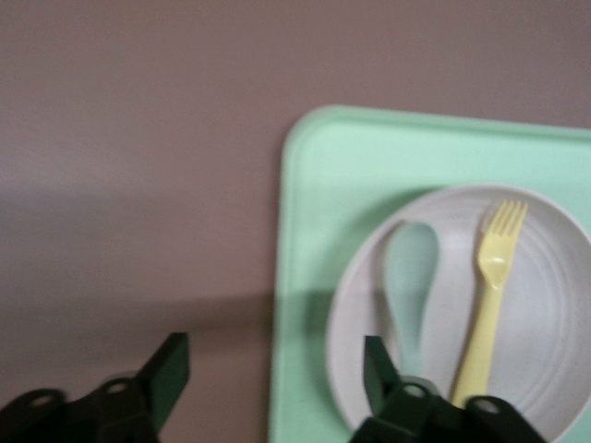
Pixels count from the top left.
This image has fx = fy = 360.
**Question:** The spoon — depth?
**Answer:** 9.3 in.

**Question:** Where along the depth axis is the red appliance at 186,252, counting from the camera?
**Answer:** Not in frame.

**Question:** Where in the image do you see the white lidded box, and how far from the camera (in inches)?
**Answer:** No white lidded box visible.

